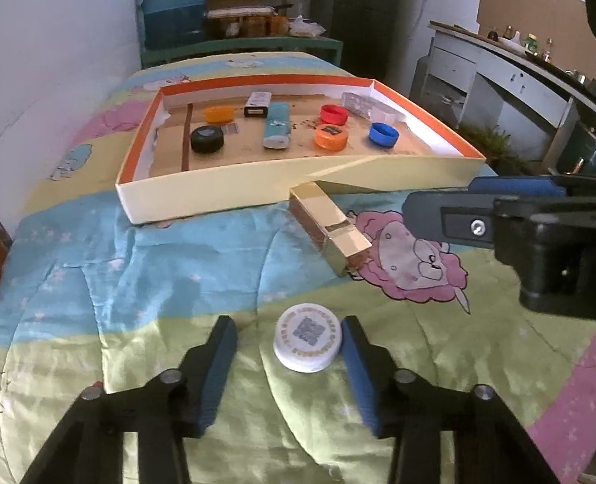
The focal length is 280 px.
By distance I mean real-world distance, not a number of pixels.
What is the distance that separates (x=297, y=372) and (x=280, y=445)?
0.033 meters

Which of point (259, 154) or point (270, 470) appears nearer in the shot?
point (270, 470)

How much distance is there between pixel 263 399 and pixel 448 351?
0.094 m

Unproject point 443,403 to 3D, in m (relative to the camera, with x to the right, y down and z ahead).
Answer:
(0.043, 0.047, 0.064)

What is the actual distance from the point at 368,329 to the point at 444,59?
157.0cm

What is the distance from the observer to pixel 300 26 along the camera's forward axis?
2.945ft

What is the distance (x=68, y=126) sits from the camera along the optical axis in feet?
0.824

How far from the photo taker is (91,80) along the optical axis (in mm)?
318

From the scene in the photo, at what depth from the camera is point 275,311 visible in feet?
0.429

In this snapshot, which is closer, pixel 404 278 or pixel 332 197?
pixel 404 278

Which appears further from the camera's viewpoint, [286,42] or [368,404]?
[286,42]

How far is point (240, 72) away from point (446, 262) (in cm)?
48.3

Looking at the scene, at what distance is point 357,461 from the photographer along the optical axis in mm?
84

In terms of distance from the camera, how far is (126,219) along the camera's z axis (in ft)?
0.522

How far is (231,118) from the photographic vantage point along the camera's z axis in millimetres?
254

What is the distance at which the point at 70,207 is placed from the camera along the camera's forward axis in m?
0.167

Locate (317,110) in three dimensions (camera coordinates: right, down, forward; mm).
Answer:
(23, -151, 297)

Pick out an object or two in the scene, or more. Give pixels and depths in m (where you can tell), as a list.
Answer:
- shallow cardboard tray [201,192]: 0.157 m
- white cap [307,343]: 0.111 m
- blue water jug [174,9]
- small gold box [331,231]: 0.147 m
- quilt [156,278]: 0.134 m
